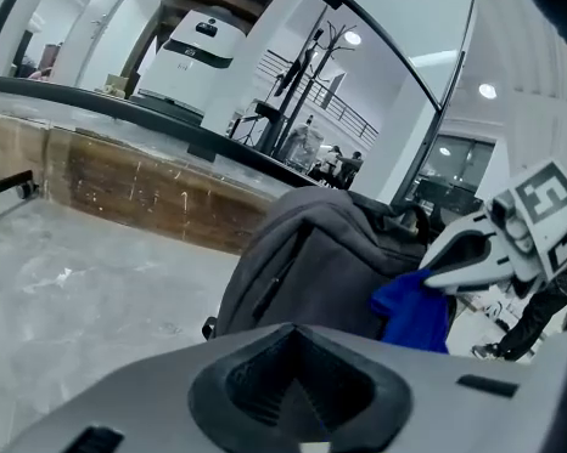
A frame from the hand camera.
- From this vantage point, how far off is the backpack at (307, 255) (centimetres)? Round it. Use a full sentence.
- Judging by eye, the backpack at (307, 255) is 17 centimeters from the camera.
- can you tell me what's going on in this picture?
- a white gripper is holding a piece of blue fabric next to a dark backpack on a grey floor, with an indoor space and some people in the background.
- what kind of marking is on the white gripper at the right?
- it has a black and white square marker pattern, like a fiducial tag.
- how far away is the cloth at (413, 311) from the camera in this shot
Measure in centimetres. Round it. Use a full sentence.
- The depth of the cloth at (413, 311) is 16 centimeters.
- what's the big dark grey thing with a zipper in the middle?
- it's a backpack.
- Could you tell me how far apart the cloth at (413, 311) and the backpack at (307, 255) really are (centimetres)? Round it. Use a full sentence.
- The distance separating the cloth at (413, 311) and the backpack at (307, 255) is roughly 14 centimeters.
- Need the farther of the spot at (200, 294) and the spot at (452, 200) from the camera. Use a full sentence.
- Comparing the spot at (452, 200) and the spot at (200, 294), the more distant object is the spot at (452, 200).
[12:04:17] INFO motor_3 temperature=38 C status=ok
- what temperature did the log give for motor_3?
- the log gave 38 c for motor_3.
